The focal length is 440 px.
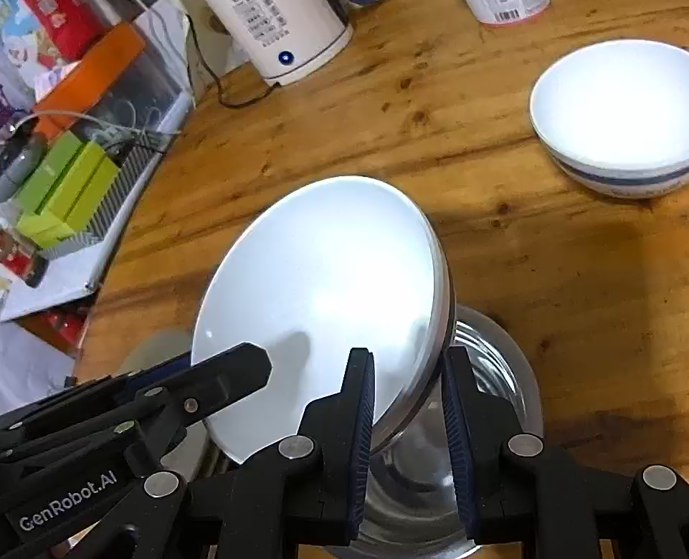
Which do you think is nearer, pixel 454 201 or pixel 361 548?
pixel 361 548

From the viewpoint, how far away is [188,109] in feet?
2.63

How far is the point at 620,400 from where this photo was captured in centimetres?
17.0

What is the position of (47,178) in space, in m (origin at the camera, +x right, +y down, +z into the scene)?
(-0.503, -0.154, 0.601)

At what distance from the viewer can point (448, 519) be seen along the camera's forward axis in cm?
17.9

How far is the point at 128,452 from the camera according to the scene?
0.10 m

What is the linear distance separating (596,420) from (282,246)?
6.42 inches

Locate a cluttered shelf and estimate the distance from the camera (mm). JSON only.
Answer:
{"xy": [65, 176], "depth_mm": 624}

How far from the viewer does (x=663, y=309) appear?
176 mm

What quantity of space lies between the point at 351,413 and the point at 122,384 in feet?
0.43

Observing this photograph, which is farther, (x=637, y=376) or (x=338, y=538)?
(x=637, y=376)

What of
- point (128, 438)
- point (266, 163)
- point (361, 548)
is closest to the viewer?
point (128, 438)

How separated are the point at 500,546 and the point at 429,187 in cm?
23.7

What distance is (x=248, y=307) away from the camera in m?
0.19

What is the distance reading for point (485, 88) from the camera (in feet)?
1.09

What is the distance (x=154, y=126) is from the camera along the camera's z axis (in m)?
0.79

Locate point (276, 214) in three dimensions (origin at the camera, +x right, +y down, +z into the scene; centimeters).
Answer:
(-2.9, -2.7, 18.2)

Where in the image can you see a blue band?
[632,179]

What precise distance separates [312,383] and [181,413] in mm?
59
